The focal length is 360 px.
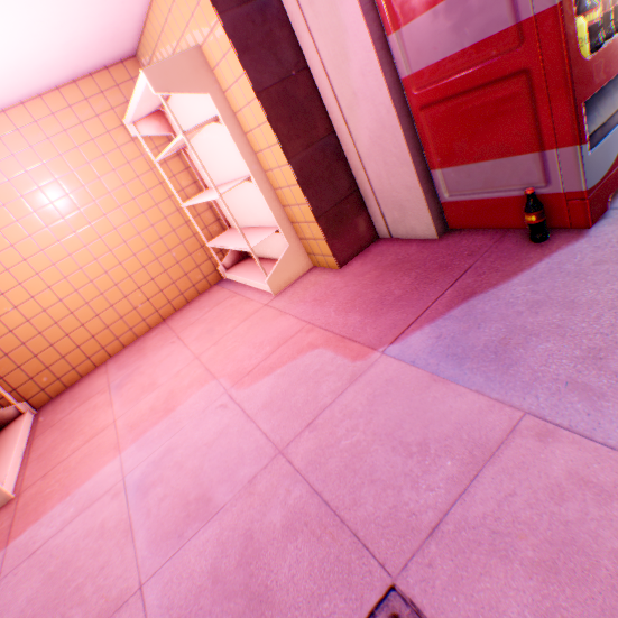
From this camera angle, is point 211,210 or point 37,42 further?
point 211,210

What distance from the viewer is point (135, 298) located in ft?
13.1

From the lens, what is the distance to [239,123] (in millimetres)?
2832

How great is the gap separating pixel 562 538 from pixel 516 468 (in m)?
0.22

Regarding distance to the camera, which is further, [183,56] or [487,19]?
[183,56]

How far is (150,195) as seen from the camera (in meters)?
3.86

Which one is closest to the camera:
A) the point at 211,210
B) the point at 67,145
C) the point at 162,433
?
the point at 162,433

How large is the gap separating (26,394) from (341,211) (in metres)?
3.67

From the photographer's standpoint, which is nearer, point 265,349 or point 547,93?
point 547,93

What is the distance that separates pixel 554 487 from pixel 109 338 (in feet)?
13.4

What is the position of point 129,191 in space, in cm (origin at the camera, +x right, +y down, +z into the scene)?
(-196, -128, 374)

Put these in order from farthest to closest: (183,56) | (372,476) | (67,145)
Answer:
(67,145) > (183,56) > (372,476)

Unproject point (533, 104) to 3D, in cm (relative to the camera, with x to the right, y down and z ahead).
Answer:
(113, -104, 183)

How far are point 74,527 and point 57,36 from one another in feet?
10.8

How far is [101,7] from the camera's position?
2407mm

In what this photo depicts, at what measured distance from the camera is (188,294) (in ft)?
14.1

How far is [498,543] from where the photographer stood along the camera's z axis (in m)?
1.11

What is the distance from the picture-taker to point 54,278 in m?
3.53

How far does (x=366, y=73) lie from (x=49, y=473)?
3.52 metres

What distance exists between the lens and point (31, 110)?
3.17 m

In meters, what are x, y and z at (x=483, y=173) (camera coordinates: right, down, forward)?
(1.08, -0.85, 2.26)

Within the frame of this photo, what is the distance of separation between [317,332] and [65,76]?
11.0 feet

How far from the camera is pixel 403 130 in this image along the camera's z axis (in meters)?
2.41
